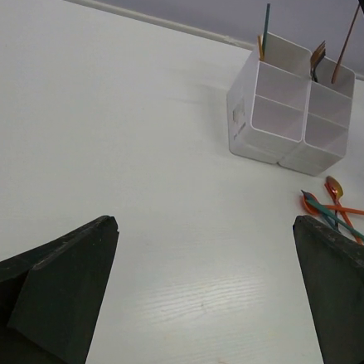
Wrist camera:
Quick one: is the container @ (242, 123) under 40 centimeters wide? Reply YES or NO.
=> YES
